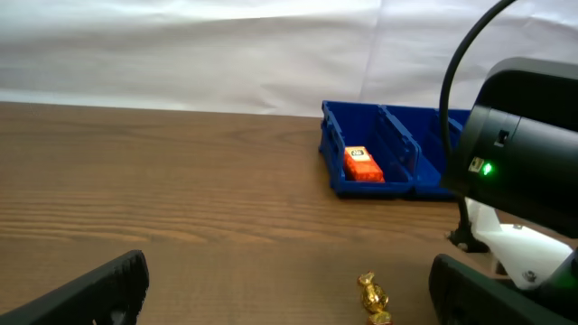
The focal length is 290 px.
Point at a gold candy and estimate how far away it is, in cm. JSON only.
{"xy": [374, 298], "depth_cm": 26.4}
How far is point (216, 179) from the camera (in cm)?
41.4
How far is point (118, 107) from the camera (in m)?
0.59
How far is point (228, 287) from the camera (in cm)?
27.2
